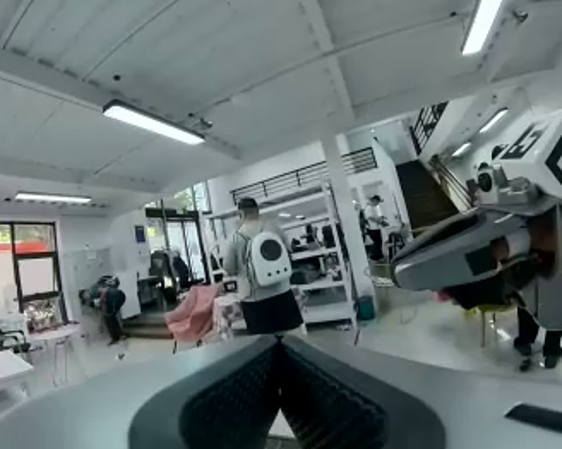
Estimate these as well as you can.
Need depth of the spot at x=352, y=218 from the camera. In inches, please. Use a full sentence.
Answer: The spot at x=352, y=218 lies at roughly 135.1 inches from the camera.
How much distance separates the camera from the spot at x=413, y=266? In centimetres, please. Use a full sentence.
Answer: The distance between the lens and the spot at x=413, y=266 is 17.5 centimetres.
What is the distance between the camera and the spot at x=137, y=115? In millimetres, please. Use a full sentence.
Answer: Along the camera's viewing axis, the spot at x=137, y=115 is 1882 millimetres out.
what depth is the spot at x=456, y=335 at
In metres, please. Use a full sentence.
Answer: From the lens, the spot at x=456, y=335 is about 2.000 metres away.
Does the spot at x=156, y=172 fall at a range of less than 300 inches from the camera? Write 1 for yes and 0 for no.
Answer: 1
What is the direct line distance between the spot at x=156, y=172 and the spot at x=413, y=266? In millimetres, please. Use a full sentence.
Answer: The distance from the spot at x=156, y=172 to the spot at x=413, y=266 is 4697 millimetres.
